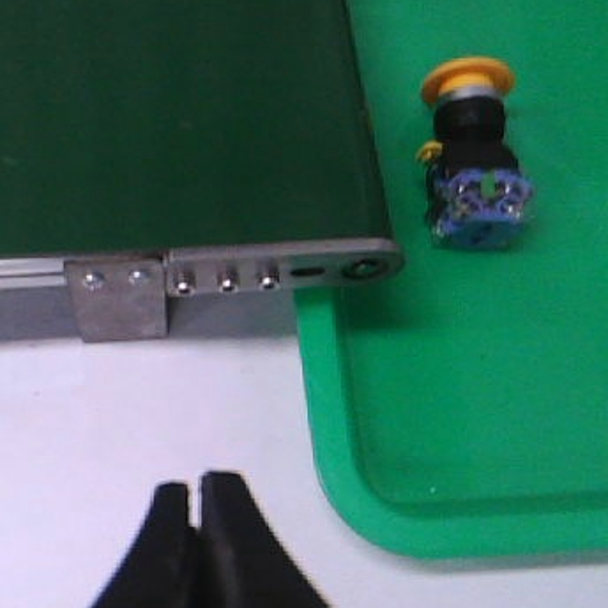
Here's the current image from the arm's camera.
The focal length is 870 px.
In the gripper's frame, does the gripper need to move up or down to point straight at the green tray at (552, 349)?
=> down
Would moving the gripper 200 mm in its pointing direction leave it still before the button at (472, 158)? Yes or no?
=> Yes
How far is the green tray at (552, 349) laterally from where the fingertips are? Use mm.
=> right 138
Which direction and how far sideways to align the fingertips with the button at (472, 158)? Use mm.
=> right 106
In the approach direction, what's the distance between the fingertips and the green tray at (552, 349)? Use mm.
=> 223
